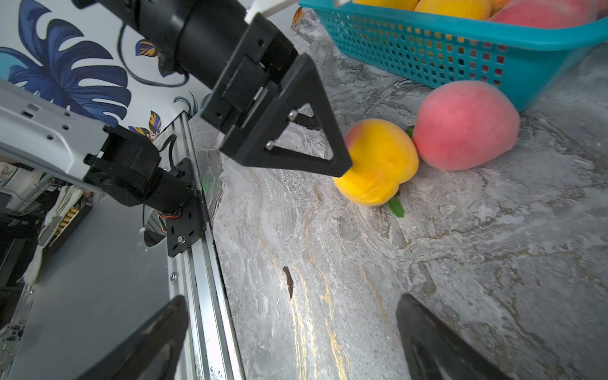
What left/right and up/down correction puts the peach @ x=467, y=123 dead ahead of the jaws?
Right 136 mm, up 54 mm.
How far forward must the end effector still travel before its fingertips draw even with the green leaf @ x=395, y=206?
133 mm.
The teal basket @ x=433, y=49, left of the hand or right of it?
Right.
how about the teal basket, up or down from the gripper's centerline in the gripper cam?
Up.
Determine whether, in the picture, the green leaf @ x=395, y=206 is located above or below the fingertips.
Above.
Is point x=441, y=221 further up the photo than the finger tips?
Yes.
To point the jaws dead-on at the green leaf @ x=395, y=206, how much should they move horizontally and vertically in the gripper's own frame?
Right 107 mm, down 32 mm.
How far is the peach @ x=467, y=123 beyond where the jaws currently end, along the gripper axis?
110 mm.
